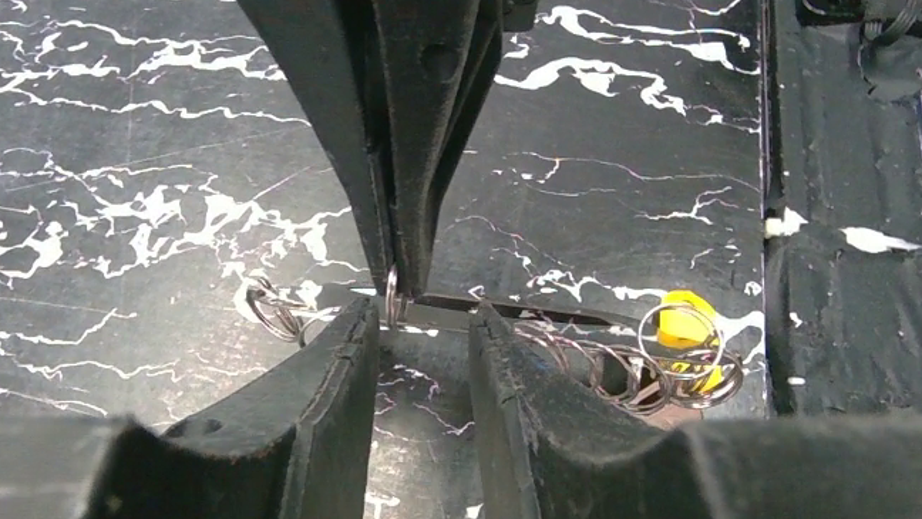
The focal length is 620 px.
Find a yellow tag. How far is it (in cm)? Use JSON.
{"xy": [683, 332], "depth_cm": 23.7}
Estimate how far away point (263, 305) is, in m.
0.263
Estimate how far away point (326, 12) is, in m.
0.113
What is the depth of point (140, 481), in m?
0.035
